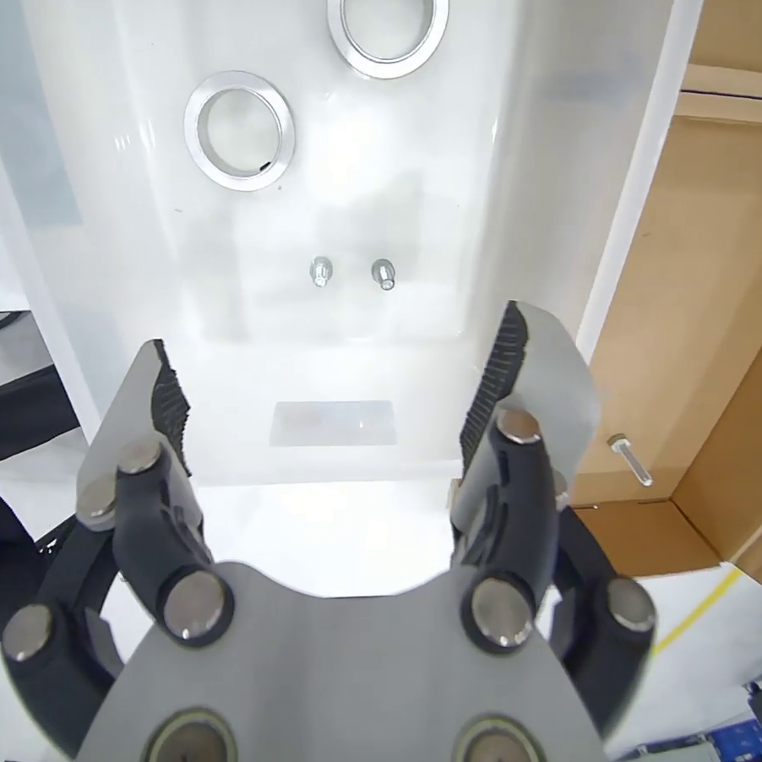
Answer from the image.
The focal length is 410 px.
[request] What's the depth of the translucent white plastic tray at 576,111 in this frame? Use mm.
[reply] ~145 millimeters
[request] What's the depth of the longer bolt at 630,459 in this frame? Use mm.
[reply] ~290 millimeters
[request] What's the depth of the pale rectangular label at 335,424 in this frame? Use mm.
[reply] ~200 millimeters
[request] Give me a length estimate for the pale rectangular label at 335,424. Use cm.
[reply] ~6.0 centimeters
